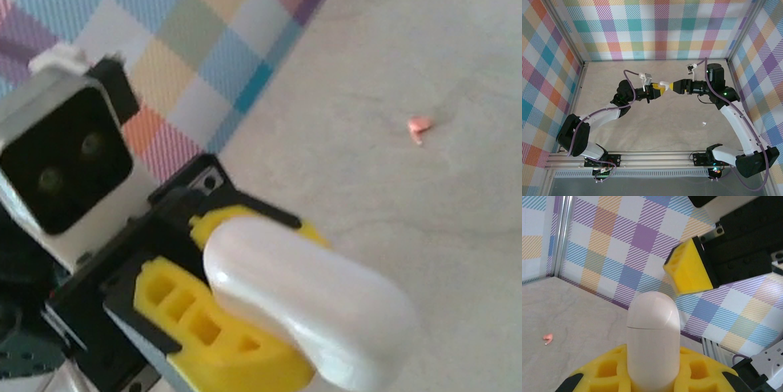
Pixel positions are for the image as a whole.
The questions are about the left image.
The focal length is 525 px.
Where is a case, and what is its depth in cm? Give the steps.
Location: (309, 299)
Edge pixels: (214, 229), (404, 362)
Apparent size = sqrt((404 - 214)**2 + (362 - 229)**2) = 232 px
Real size ~ 5.9 cm
Depth = focal length * real size / apparent size = 525 * 5.9 / 232 = 13.4 cm
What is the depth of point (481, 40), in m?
0.532
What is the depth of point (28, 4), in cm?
67.1
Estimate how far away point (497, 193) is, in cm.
44.5
